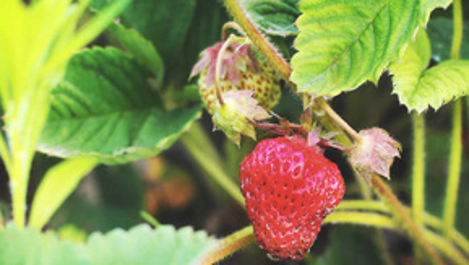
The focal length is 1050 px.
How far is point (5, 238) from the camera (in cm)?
22.3
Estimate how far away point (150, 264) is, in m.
0.22
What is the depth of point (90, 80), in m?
0.30
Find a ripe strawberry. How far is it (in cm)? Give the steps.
Location: (289, 194)
Edge pixels: (288, 259), (291, 137)
Size in the image = sqrt((291 - 288)**2 + (259 - 137)**2) = 122 px
Real size ~ 3.0 cm
Distance = focal length * real size / size in the image = 1050 * 3.0 / 122 = 25.8 cm
